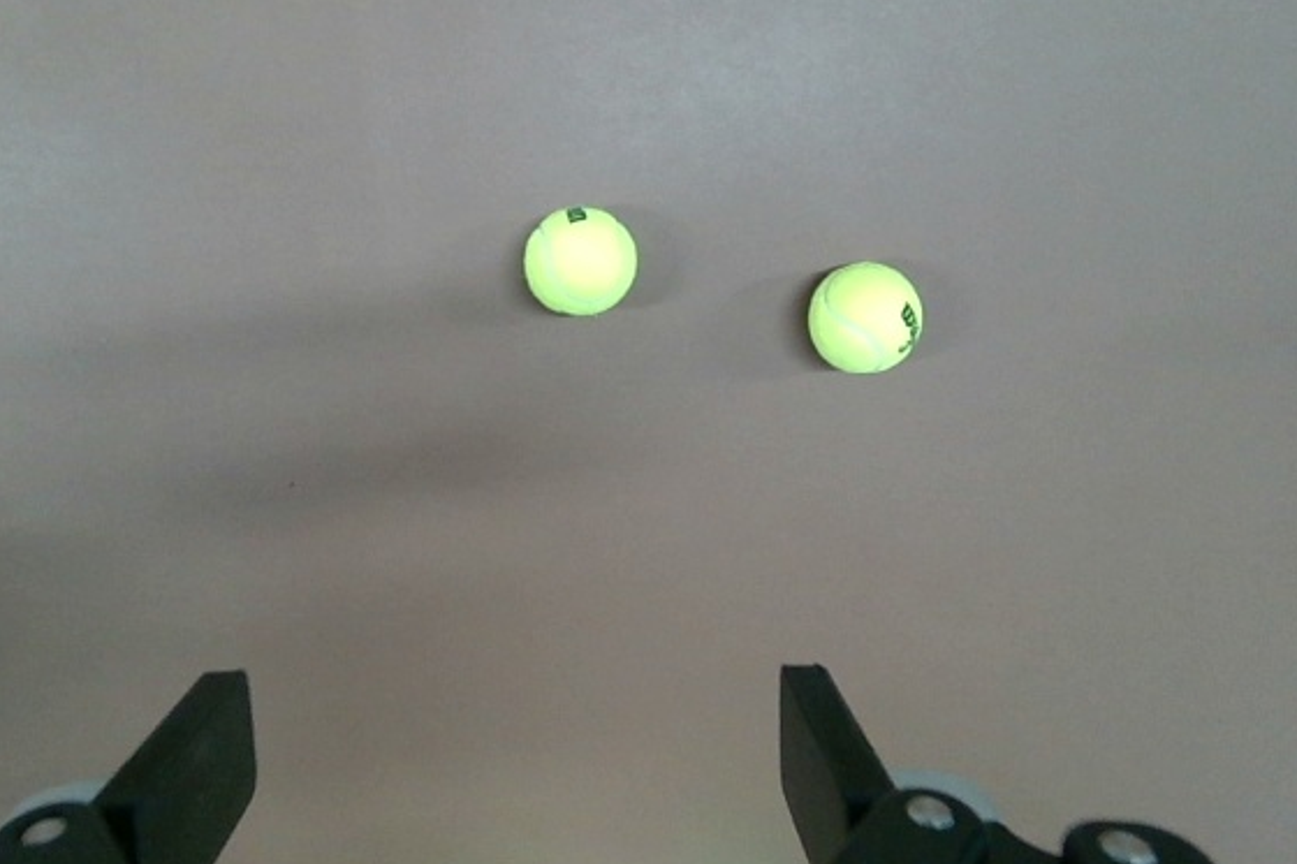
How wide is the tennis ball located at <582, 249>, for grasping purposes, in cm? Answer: 6.6 centimetres
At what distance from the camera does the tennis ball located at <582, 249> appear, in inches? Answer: 20.6 inches
